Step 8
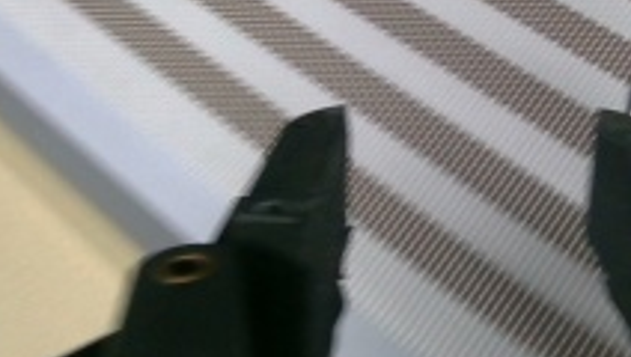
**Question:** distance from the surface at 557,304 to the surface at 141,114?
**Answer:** approx. 11.7 cm

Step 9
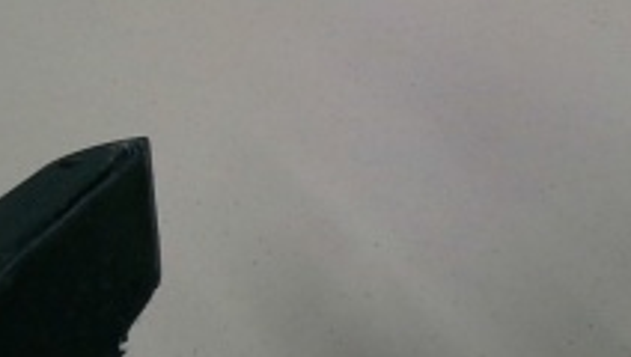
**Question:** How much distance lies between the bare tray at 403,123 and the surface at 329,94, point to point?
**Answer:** approx. 2.3 cm

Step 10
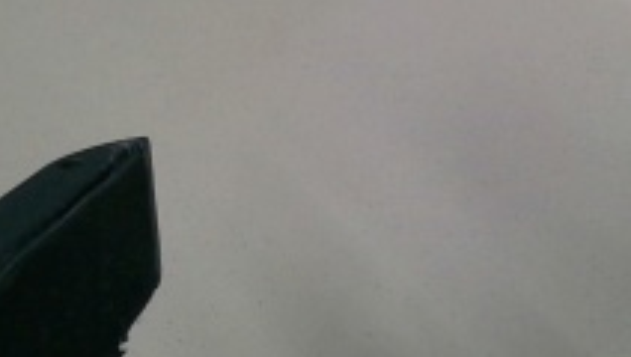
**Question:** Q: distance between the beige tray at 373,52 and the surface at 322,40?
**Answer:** approx. 1.7 cm

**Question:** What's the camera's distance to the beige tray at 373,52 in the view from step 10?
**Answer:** approx. 19.2 cm

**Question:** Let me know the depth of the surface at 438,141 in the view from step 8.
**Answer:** approx. 16.0 cm

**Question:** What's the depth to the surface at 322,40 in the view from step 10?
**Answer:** approx. 20.0 cm

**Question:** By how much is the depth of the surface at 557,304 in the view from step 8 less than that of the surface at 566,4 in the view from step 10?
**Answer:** 4.4 cm

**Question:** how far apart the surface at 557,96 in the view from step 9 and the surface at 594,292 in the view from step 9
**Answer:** approx. 5.1 cm

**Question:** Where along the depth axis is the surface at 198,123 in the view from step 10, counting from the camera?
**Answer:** approx. 19.2 cm

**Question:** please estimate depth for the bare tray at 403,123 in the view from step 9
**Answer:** approx. 16.1 cm

